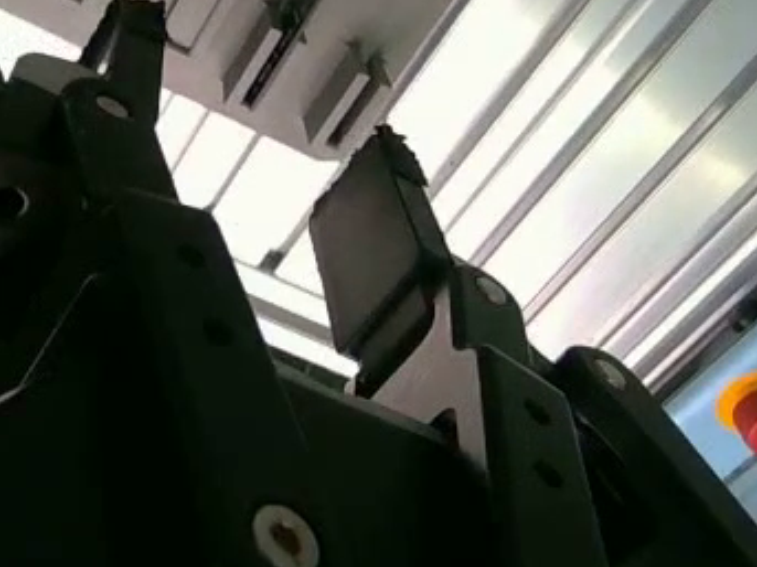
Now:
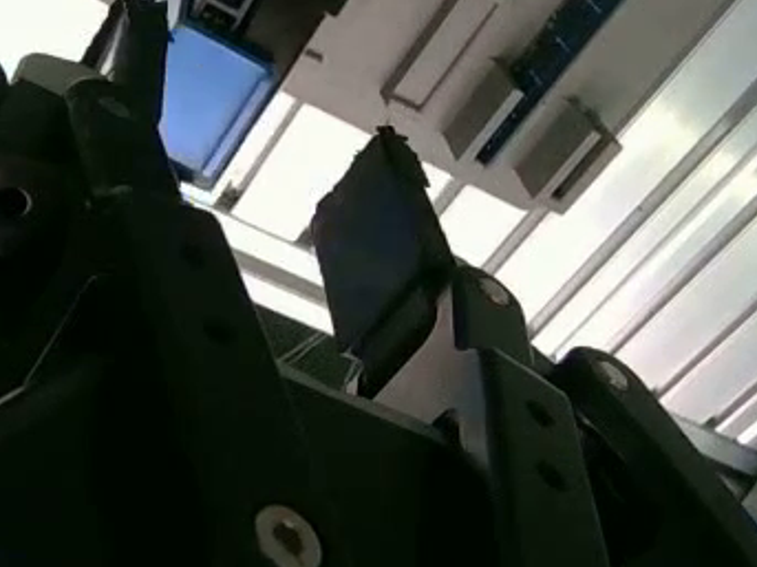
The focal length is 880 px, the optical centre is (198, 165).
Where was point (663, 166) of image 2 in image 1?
[462, 116]
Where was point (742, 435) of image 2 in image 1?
hidden
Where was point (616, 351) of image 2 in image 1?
hidden
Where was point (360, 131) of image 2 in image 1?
hidden
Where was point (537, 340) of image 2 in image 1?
hidden
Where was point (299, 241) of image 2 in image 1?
hidden
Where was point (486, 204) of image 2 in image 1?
[285, 155]
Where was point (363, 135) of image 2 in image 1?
hidden
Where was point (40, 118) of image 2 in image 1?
on the gripper
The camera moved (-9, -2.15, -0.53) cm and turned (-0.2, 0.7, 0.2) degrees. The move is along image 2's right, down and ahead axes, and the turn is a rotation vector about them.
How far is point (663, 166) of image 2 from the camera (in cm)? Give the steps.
Same point in image 1: (462, 116)
Lens distortion: small
Without the rotation = (462, 116) rotated by (0.2, -0.7, -0.2) degrees = (450, 112)
Shift in x = 450 − 663 = -213 px
Pixels from centre = 450 − 198 = 252 px
Depth = (focal length × move right − pixels from centre × move ahead) ÷ shift = (880 × (-9) − 252 × (-0.53)) ÷ (-213) = (-7920 − (-133.56)) ÷ (-213) = -7786.44 ÷ (-213) = 36.6 cm
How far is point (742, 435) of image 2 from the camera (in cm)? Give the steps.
Same point in image 1: hidden, so can't triangulate
Depth ≈ 43.8 cm
